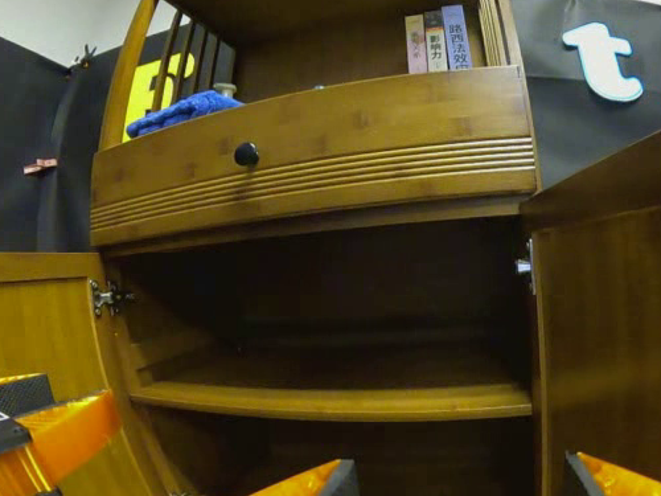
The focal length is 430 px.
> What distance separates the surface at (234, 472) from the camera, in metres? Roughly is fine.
It's 0.74 m away.
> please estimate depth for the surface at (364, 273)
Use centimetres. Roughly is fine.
The depth is 82 cm.
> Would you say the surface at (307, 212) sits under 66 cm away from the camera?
yep
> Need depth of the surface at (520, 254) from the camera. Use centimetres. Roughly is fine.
Approximately 38 cm.
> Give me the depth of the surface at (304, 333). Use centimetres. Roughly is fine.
Approximately 85 cm.
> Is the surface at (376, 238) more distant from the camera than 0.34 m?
yep
